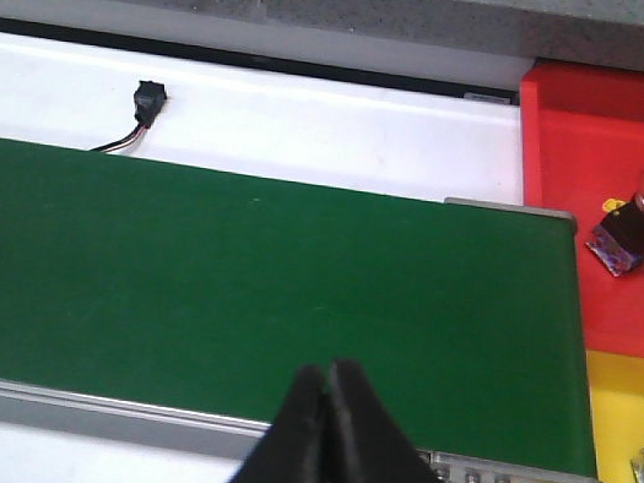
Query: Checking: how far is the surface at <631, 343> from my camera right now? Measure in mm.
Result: 352
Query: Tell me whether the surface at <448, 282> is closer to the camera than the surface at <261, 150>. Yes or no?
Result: Yes.
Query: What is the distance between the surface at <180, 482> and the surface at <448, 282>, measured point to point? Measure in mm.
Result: 186
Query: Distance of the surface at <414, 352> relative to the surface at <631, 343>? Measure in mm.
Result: 142
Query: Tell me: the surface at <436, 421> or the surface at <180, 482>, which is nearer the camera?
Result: surface at <436, 421>
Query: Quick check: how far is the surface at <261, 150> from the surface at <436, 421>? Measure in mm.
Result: 267
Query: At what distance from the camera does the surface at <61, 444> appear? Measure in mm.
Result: 349
